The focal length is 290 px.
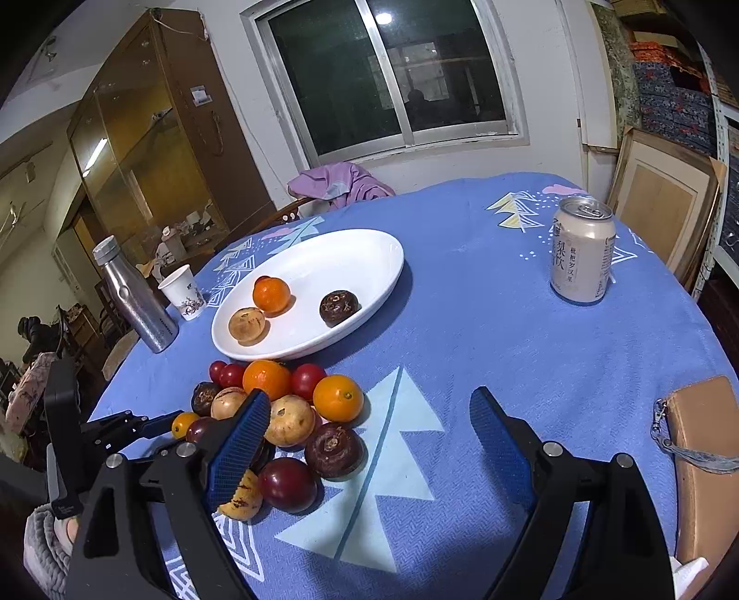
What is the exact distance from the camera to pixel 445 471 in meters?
0.159

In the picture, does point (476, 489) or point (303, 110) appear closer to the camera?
point (476, 489)

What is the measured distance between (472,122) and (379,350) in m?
1.392

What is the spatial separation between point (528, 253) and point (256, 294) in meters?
0.340

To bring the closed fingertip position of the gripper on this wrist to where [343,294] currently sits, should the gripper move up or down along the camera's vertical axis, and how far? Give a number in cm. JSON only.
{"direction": "up", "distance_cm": 5.7}

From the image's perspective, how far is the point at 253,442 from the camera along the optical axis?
94mm

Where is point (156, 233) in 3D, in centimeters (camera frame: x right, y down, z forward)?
(-140.3, -53.3, 141.5)

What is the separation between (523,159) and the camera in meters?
1.057

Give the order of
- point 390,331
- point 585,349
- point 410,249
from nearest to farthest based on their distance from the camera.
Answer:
point 585,349
point 390,331
point 410,249

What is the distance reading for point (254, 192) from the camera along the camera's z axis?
1.321 metres

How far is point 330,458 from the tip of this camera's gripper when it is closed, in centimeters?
7.9

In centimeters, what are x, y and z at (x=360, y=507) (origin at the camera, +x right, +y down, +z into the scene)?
(-0.7, 12.6, 15.6)

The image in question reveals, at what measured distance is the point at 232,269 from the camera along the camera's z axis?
0.543 m

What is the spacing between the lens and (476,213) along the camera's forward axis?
415 millimetres

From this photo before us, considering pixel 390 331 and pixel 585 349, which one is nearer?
pixel 585 349

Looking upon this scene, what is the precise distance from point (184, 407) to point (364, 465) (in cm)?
23.7

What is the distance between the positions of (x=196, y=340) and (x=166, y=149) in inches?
48.51

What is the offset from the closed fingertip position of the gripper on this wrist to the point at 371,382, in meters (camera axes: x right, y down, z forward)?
(-0.001, 0.021, 0.107)

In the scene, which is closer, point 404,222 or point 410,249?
point 410,249

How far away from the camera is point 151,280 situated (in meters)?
1.251

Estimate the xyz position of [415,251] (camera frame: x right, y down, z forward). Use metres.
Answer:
(0.060, -0.086, 0.378)

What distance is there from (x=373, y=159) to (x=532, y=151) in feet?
2.592

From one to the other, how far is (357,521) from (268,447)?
0.095m

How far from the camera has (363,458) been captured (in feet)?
0.605

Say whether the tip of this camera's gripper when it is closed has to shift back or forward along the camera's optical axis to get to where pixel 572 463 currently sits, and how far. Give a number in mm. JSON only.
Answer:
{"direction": "back", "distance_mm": 68}

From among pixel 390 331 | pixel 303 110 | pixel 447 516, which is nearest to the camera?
pixel 447 516

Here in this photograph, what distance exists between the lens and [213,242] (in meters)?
1.129
